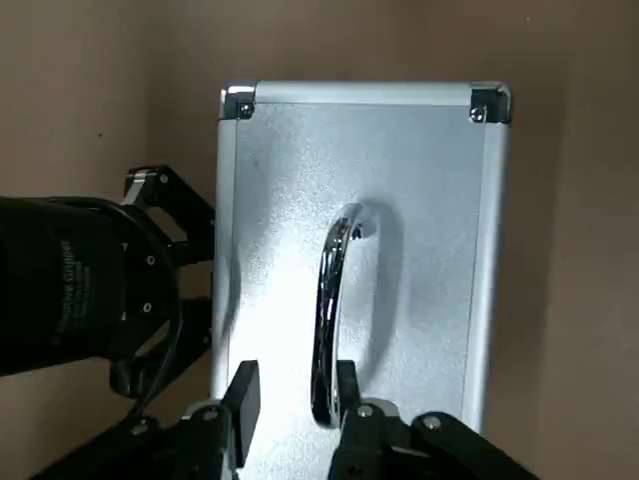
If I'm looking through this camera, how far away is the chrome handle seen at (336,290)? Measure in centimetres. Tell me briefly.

Approximately 16.8 cm.

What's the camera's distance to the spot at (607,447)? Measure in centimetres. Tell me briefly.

The depth is 34.2 cm.

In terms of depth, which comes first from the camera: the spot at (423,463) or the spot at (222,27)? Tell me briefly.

Pretty sure it's the spot at (423,463).

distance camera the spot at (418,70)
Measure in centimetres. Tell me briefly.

The depth is 34.8 cm.

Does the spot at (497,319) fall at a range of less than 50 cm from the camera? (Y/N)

Y

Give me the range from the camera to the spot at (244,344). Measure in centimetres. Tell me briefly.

It's roughly 22.3 cm from the lens.

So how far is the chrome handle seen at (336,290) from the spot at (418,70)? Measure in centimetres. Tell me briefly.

roughly 26.5 cm

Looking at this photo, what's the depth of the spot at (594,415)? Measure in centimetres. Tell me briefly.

That's 34.2 cm.

